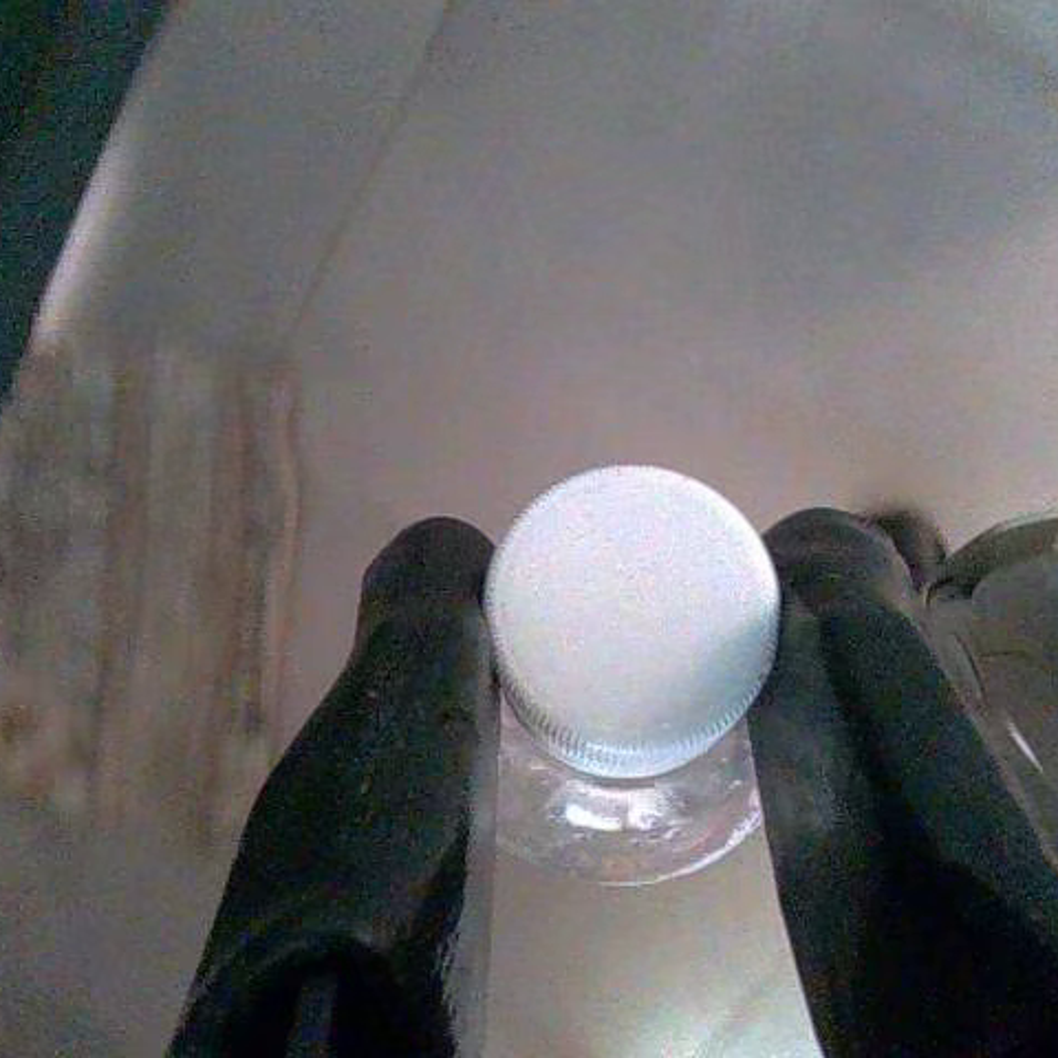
the white cap @ (x=633, y=585) width: 0.03 metres
the white cap @ (x=633, y=585) depth value: 0.08 metres
